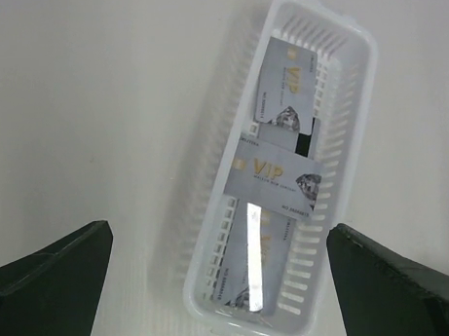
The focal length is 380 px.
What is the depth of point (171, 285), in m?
0.29
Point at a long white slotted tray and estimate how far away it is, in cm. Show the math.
Position in the image: (299, 20)
Endpoints: (242, 333), (323, 7)
Size in pixels = √((323 − 242)² + (333 − 7)²) = 336 px
Real size ≈ 27.3 cm
Depth = focal length × real size / size in pixels = 380 × 27.3 / 336 = 30.9 cm
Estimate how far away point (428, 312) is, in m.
0.08
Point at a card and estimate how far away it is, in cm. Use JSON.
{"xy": [285, 92], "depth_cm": 33.9}
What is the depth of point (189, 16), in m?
0.33
